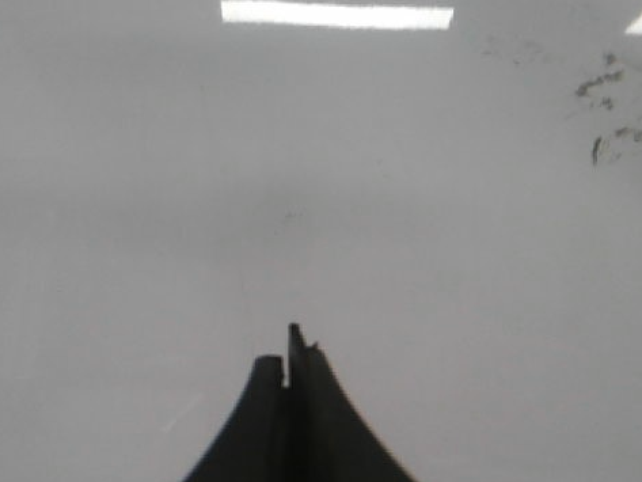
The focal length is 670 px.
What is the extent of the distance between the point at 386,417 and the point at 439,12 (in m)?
0.224

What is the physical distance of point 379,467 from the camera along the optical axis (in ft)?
0.260

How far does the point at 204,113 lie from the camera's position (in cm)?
33.3

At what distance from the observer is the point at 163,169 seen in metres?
0.341

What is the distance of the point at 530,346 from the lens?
38.4 cm

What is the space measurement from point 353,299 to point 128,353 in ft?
0.426

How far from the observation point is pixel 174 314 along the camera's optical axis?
0.366 metres

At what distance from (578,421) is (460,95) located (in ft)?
0.666

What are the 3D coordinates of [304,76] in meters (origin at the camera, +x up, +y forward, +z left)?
(0.082, 0.331, 0.008)

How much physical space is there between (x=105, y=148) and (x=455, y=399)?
0.239 m

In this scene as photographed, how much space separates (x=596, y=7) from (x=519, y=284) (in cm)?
14.4

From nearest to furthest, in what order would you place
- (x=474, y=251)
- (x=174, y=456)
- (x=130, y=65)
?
1. (x=130, y=65)
2. (x=474, y=251)
3. (x=174, y=456)

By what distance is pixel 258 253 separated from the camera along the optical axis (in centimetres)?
35.8

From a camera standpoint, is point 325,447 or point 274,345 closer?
point 325,447

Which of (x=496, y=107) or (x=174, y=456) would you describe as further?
(x=174, y=456)

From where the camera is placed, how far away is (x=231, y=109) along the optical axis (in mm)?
333

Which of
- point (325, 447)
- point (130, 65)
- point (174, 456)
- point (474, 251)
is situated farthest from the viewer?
point (174, 456)

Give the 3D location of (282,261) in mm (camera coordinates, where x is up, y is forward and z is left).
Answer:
(-11, 361, 21)

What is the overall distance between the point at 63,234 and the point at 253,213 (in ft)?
0.333

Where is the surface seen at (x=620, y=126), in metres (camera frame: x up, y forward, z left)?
(0.058, 0.348, -0.151)

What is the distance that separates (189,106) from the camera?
13.06 inches

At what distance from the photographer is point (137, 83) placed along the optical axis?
0.327 meters

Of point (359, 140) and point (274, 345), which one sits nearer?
point (359, 140)
